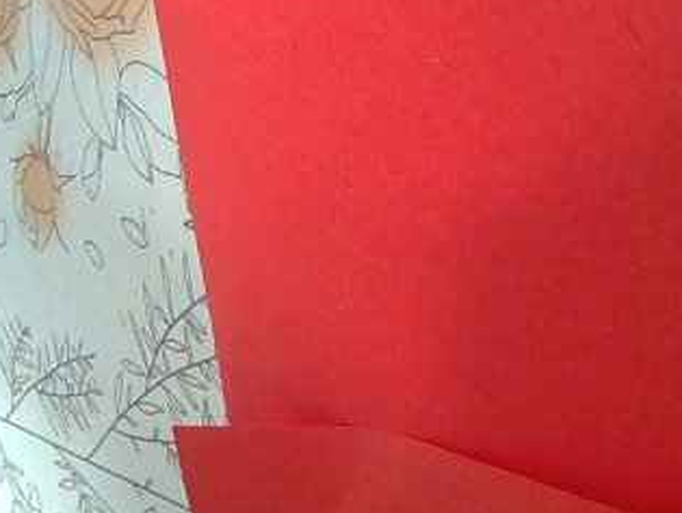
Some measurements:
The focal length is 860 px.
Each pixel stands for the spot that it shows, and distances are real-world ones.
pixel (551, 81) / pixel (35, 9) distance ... 4 inches
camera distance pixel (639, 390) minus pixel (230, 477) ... -2 inches
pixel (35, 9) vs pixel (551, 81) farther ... Pixel (35, 9)
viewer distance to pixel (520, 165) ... 3 inches
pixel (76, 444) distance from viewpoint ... 7 inches
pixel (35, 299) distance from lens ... 7 inches
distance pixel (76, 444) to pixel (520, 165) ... 5 inches
